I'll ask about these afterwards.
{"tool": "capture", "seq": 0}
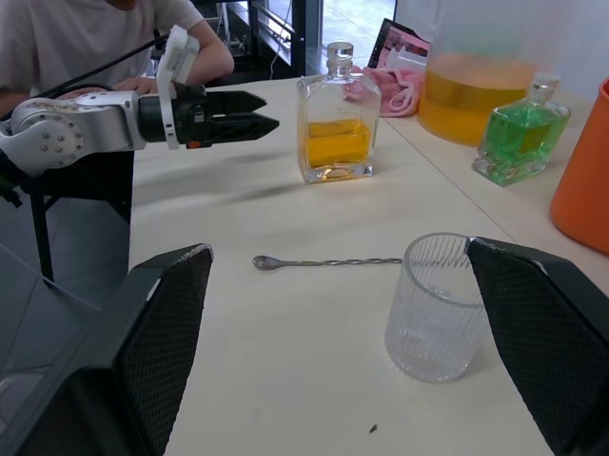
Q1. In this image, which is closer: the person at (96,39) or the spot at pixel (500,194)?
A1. spot at pixel (500,194)

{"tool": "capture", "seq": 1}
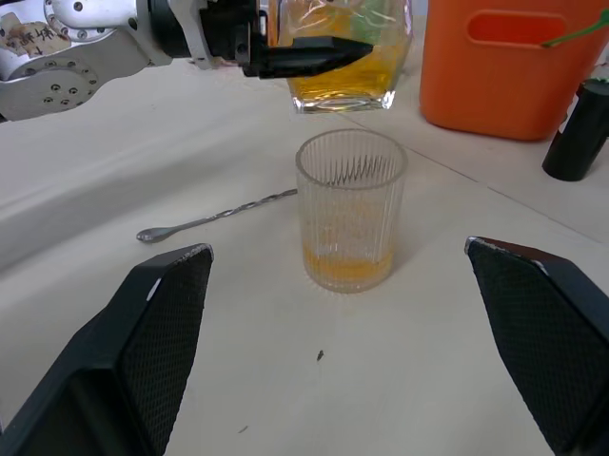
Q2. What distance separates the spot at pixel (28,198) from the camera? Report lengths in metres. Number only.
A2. 0.361

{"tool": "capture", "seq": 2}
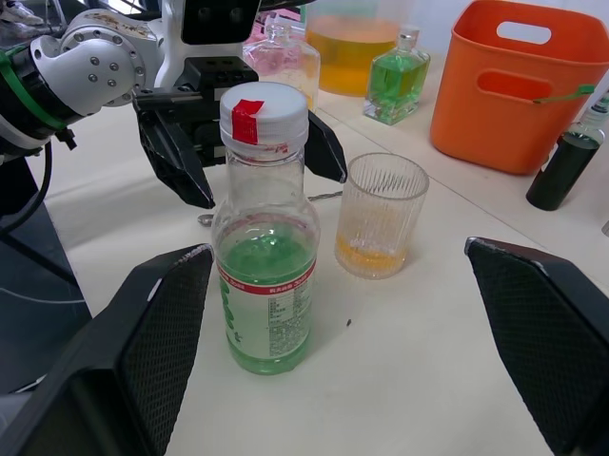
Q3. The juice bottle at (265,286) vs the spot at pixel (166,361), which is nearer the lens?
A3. spot at pixel (166,361)

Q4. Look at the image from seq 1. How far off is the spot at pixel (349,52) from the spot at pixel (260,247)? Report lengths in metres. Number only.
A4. 0.161

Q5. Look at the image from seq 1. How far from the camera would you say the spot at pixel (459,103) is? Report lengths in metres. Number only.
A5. 0.395

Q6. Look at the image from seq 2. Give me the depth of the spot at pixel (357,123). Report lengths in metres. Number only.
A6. 0.565

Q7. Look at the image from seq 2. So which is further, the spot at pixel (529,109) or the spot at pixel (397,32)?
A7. spot at pixel (397,32)

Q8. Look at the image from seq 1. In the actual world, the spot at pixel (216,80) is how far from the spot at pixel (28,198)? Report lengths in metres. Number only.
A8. 0.293

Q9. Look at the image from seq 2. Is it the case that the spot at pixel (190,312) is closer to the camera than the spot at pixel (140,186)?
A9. yes

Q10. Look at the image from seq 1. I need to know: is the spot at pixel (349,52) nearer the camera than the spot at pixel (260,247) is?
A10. yes

